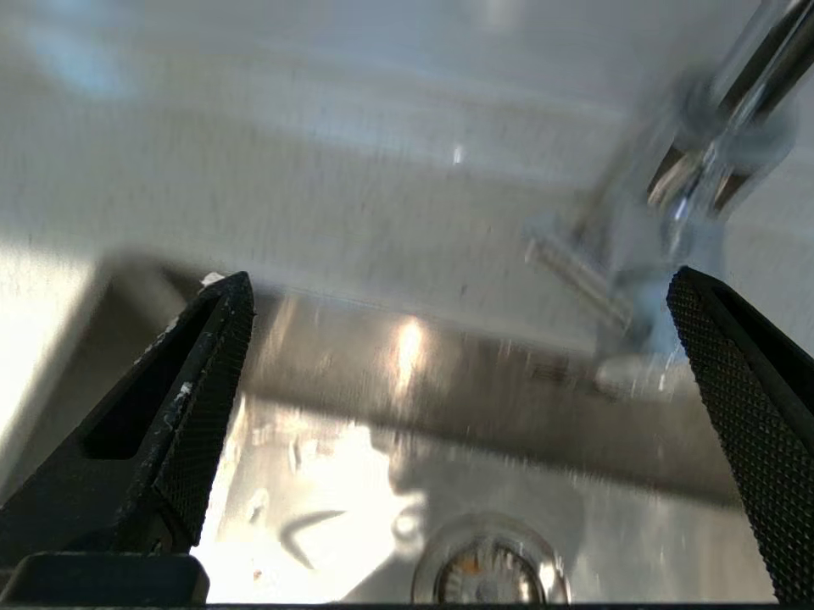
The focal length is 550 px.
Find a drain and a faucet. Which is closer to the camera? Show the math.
Drain: pixel (489, 564), depth ≈ 44.8 cm
Faucet: pixel (711, 142), depth ≈ 20.0 cm
Comparison: 20.0 < 44.8
Closer to the camera: faucet
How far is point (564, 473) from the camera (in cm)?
47.4
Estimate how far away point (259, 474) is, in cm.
46.4
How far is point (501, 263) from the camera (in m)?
0.33
